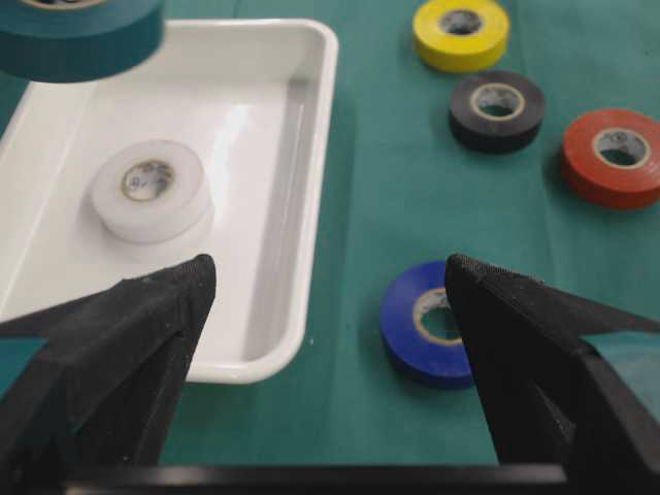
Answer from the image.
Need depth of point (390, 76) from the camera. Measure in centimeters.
That's 51.8 centimeters.
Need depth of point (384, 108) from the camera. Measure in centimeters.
That's 49.8 centimeters.
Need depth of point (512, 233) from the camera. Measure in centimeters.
That's 42.4 centimeters.
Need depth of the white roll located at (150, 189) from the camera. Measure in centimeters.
That's 45.0 centimeters.
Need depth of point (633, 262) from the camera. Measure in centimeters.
That's 40.4 centimeters.
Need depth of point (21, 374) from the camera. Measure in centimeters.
That's 9.0 centimeters.
